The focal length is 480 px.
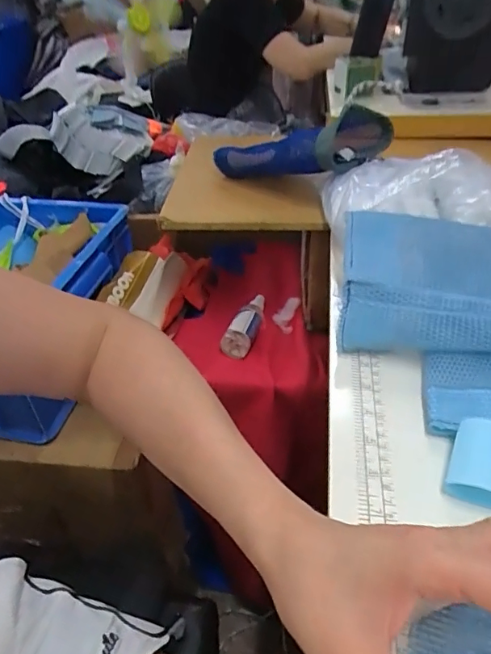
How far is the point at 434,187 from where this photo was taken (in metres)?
0.457

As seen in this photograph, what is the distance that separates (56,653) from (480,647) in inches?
12.27

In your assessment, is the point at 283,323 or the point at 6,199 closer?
the point at 283,323

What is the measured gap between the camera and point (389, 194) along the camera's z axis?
46.6cm

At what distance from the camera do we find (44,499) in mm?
696

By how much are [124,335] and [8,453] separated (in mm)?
361

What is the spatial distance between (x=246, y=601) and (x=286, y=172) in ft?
2.314

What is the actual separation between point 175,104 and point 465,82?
772 millimetres

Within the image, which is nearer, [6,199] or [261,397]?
[261,397]

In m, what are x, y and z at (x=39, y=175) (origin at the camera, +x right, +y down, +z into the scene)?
(-0.412, -0.304, 0.971)

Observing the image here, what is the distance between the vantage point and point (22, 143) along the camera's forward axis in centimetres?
98.0

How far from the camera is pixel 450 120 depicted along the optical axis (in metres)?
0.798

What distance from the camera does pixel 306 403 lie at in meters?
0.550

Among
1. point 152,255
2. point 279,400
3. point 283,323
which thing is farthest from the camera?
point 152,255

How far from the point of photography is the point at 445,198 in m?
0.462

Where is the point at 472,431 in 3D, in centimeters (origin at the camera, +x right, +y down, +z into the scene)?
(14.8, 6.8, 31.6)

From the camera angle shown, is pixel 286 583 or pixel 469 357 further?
pixel 469 357

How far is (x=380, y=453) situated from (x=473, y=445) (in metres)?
0.060

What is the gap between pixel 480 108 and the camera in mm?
892

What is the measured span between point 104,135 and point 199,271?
0.393 meters

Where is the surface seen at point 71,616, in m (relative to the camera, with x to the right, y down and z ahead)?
(-0.146, 0.243, 0.406)

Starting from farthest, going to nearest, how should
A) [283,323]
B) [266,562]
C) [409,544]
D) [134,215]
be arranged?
[134,215] > [283,323] > [266,562] > [409,544]

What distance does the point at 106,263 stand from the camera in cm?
68.9
